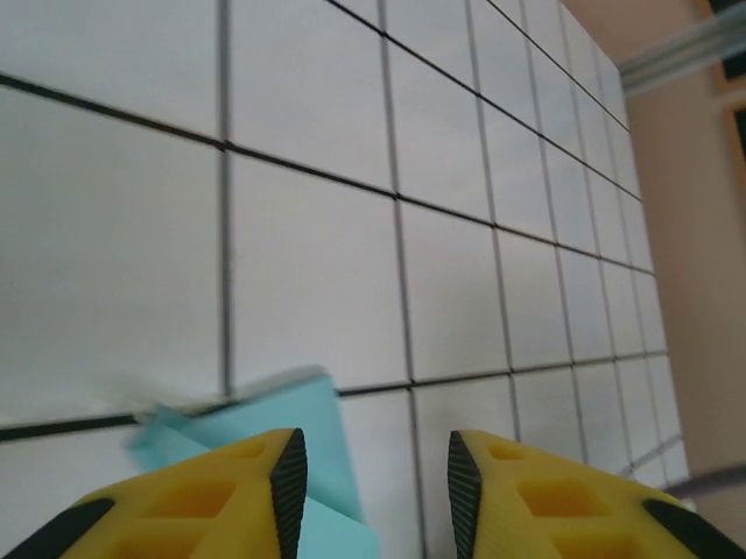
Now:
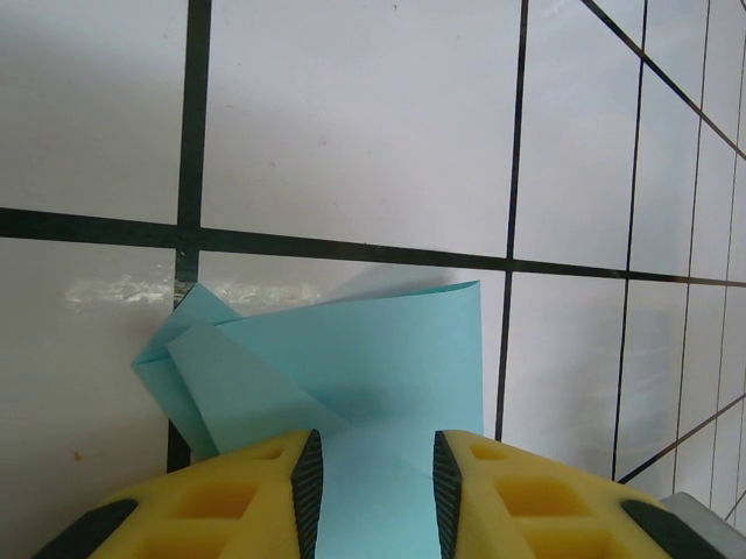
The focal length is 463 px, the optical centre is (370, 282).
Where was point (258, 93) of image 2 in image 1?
[250, 326]
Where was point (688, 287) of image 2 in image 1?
[572, 369]
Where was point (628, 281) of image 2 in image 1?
[511, 376]
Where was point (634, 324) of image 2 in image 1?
[524, 405]
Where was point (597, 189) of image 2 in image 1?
[471, 319]
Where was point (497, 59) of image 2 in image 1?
[382, 264]
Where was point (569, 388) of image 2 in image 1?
hidden
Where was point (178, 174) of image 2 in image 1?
[217, 374]
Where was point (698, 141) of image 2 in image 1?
[558, 262]
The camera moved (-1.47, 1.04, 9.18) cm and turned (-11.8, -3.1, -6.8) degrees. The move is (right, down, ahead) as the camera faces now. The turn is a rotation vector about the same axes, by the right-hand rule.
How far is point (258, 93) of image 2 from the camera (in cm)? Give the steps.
Same point in image 1: (250, 326)
Lens distortion: small
Without the rotation = (250, 326) rotated by (11.8, 3.1, 6.8) degrees = (277, 218)
Parallax in y = 218 - 93 = 125 px
Pixels from centre = 218 - 282 = -64 px
Depth = (focal length * move down - pixels from centre * move ahead) / parallax = (463 * 1.04 - (-64) * 9.18) / 125 = (481.52 - (-587.52)) / 125 = 1069.04 / 125 = 8.6 cm
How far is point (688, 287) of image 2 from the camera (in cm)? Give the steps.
Same point in image 1: (572, 369)
Lens distortion: small
Without the rotation = (572, 369) rotated by (11.8, 3.1, 6.8) degrees = (591, 299)
Parallax in x = 591 - 688 = -97 px
Pixels from centre = 591 - 370 = 221 px
Depth = (focal length * move right - pixels from centre * move ahead) / parallax = (463 * (-1.47) - 221 * 9.18) / (-97) = (-680.61 - 2028.78) / (-97) = -2709.39 / (-97) = 27.9 cm
